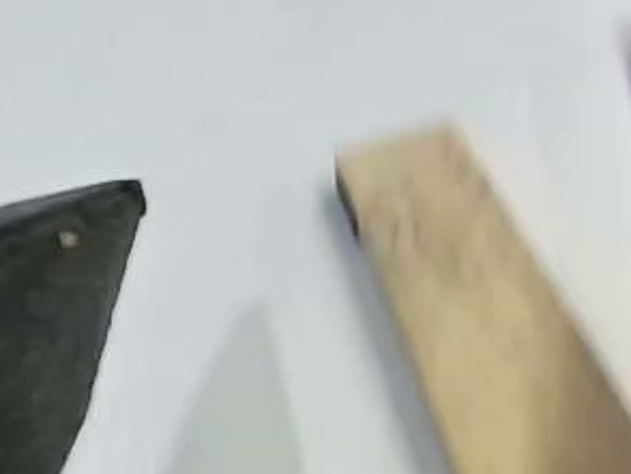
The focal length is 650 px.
**Question:** Give the 3D distance separating the spot at pixel (428, 116) and the spot at pixel (565, 357). (Unit: mm)
**Answer:** about 65 millimetres

**Question:** How much is the distance from the spot at pixel (627, 112) to the spot at pixel (67, 119), in mm?
**Answer:** about 131 millimetres

**Question:** i need the depth for the spot at pixel (627, 112)
(Unit: mm)
**Answer:** about 142 millimetres

